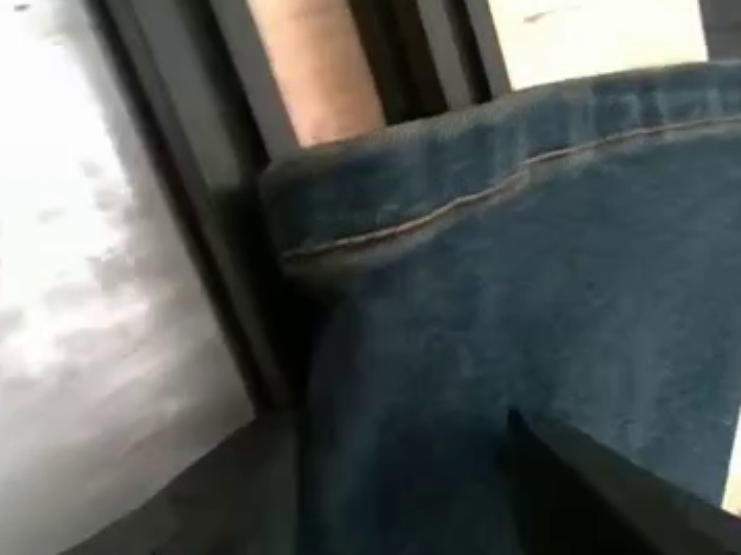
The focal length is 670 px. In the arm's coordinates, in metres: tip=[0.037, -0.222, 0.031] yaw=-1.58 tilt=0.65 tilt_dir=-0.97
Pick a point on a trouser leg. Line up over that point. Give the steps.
Trouser leg: pixel (396, 444)
Going straight down, the gripper lands at: (400, 435)
Gap right in the picture ≈ -0.001 m
Gap up in the picture ≈ -0.001 m
Picture right, in the arm's axes = (cos(yaw), sin(yaw)) = (cos(-1.58), sin(-1.58)) = (-0.009, -1.000)
Picture up, in the arm's axes = (-sin(yaw), cos(yaw)) = (1.000, -0.009)
Move = gap right × picture right + gap up × picture up = -0.001 × (-0.009, -1.000) + (-0.001) × (1.000, -0.009) = (-0.001, 0.001) m
New position = tip + move = (0.037, -0.222) + (-0.001, 0.001) = (0.036, -0.221) m
Distance to move = √((-0.001)² + 0.001²) = 0.001 m
Lined up already (within 0.02 m)? 0.001 < 0.02, so yes
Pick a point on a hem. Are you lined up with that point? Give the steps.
Hem: pixel (541, 135)
Going straight down, the gripper lands at: (400, 435)
Gap right in the picture ≈ 0.018 m
Gap up in the picture ≈ 0.048 m
Picture right, in the arm's axes = (cos(yaw), sin(yaw)) = (cos(-1.58), sin(-1.58)) = (-0.009, -1.000)
Picture up, in the arm's axes = (-sin(yaw), cos(yaw)) = (1.000, -0.009)
Move = gap right × picture right + gap up × picture up = 0.018 × (-0.009, -1.000) + 0.048 × (1.000, -0.009) = (0.048, -0.018) m
New position = tip + move = (0.037, -0.222) + (0.048, -0.018) = (0.085, -0.240) m
Distance to move = √(0.048² + (-0.018)²) = 0.051 m
Lined up (within 0.02 m)? 0.051 ≥ 0.02, so no
